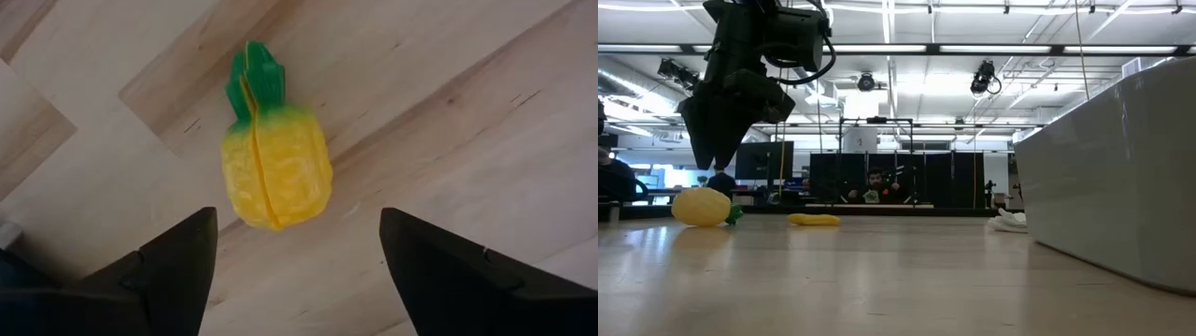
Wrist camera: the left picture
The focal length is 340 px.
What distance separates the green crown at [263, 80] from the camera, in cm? 13.4
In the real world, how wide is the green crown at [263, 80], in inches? 1.0
